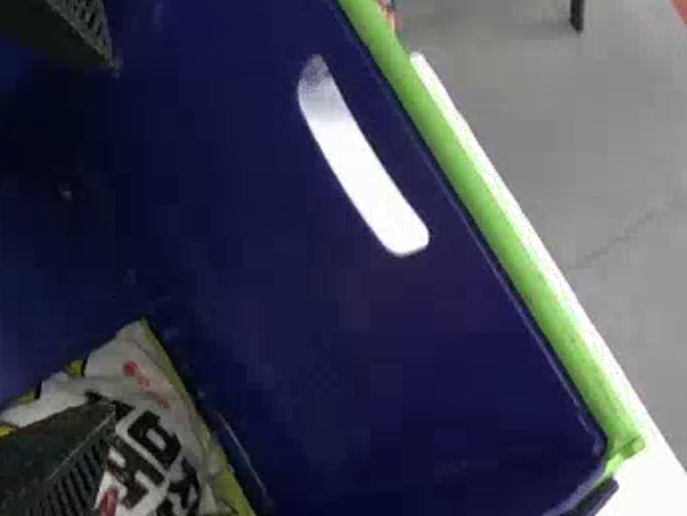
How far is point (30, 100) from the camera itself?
499mm

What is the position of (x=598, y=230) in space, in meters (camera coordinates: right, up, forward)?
(0.428, 0.047, 1.288)

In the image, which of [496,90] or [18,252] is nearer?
[18,252]

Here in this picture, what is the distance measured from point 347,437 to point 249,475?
0.11 meters

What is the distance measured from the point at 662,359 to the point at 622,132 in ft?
1.46

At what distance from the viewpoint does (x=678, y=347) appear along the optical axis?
1268 mm

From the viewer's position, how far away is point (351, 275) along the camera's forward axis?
420mm

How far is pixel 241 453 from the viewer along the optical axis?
55.2 centimetres

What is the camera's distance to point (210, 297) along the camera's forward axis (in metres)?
0.52

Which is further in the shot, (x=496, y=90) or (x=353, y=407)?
(x=496, y=90)

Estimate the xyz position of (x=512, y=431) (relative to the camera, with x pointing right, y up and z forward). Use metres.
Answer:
(0.083, -0.084, 0.379)

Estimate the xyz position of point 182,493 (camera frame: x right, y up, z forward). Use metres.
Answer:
(-0.101, -0.148, 0.510)

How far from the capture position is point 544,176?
127.4 centimetres

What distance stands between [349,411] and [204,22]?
0.766 ft

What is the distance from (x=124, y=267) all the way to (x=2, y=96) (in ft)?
0.50

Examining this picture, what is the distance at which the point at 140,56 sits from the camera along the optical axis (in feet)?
1.58

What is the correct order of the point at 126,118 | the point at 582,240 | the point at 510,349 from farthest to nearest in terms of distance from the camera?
1. the point at 582,240
2. the point at 126,118
3. the point at 510,349

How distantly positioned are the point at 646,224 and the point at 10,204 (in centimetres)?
110.1

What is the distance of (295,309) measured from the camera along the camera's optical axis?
1.516 ft

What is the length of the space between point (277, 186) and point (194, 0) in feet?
0.36

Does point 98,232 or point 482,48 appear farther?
point 482,48

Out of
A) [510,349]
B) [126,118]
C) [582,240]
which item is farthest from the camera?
[582,240]

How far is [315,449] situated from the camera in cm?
49.5
